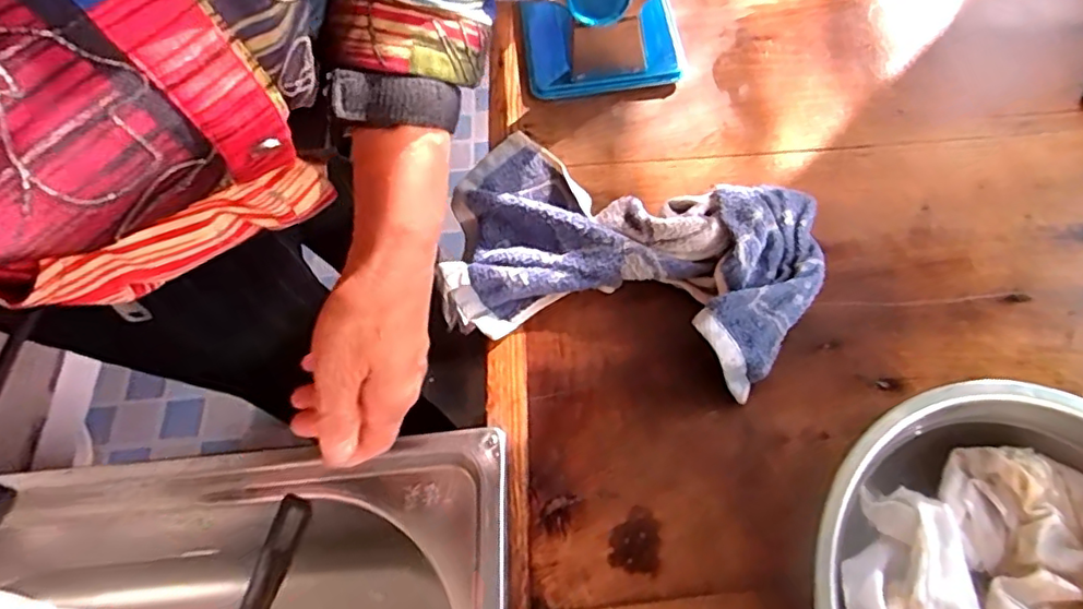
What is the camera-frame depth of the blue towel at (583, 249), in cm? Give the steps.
Edge pixels: (451, 207), (822, 285)
True size across the view ≈ 27.0 cm
Apparent size = sqrt((822 - 451)^2 + (285 - 207)^2) = 379 px
Focal length ≈ 640 px
Distance = focal length * true size / apparent size = 640 * 27.0 / 379 = 45.6 cm
